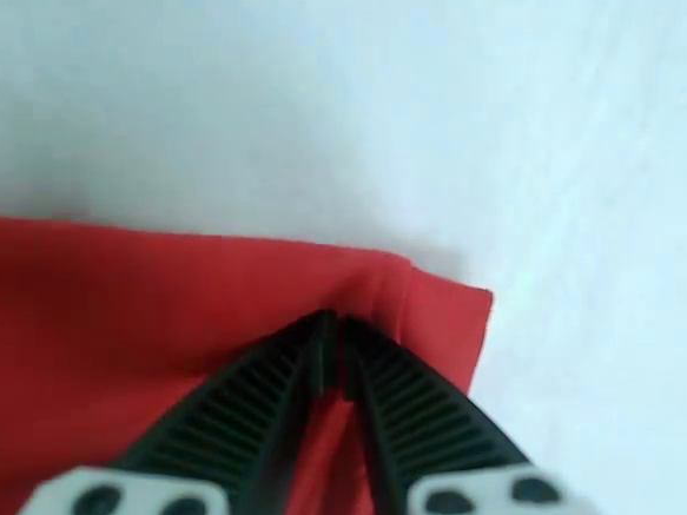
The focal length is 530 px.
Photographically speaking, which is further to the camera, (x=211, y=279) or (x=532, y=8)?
(x=211, y=279)

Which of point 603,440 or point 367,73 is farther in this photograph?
point 603,440

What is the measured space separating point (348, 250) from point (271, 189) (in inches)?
0.86

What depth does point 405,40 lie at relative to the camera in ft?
0.335

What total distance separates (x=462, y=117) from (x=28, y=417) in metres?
0.123

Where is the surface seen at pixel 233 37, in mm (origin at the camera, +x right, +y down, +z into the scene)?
(-21, -42, 103)

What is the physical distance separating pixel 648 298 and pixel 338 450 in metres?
0.082

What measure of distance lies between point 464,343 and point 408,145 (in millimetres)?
49

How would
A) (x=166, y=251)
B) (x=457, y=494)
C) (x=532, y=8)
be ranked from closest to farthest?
(x=457, y=494)
(x=532, y=8)
(x=166, y=251)

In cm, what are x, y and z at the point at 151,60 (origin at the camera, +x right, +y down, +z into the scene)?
(-3.8, -3.9, 10.7)

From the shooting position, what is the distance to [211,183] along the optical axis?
0.378ft

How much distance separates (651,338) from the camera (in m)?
0.122

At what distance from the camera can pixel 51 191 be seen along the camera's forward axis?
0.396 feet

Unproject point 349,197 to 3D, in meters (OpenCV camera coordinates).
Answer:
(0.001, -0.013, 0.115)

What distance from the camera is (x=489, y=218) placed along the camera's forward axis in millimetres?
114

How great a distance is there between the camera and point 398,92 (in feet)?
0.347

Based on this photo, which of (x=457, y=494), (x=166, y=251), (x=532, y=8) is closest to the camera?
(x=457, y=494)

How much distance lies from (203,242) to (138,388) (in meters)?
0.041

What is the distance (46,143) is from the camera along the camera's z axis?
0.116 metres

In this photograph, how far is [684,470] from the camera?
0.137 metres

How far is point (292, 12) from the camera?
10.1cm

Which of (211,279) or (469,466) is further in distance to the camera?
(211,279)

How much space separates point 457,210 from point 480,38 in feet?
0.113
